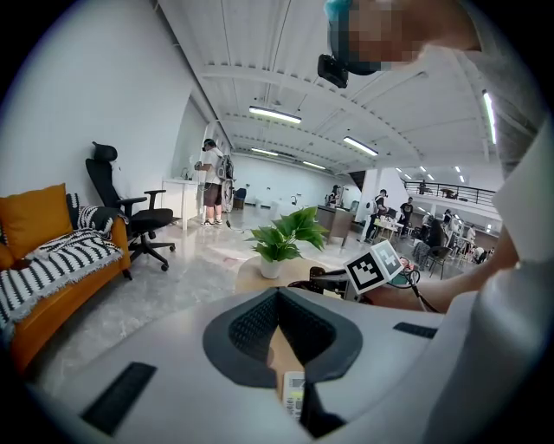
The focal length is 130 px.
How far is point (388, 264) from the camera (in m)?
0.174
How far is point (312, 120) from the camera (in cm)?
280.1
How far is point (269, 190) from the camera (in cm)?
510.3
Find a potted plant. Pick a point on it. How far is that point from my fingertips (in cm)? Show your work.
Where the fingertips would meet: pixel (284, 284), depth ≈ 11.0 cm
Potted plant: pixel (275, 245), depth ≈ 46.0 cm
Forward = object depth - fingertip depth = 46.0 - 11.0 = 35.0 cm
Right of the fingertips ≈ -0.7 cm
Down from the fingertips ≈ 2.3 cm
Distance = √(forward² + right² + down²) = √(35.0² + (-0.7)² + 2.3²) = 35.1 cm
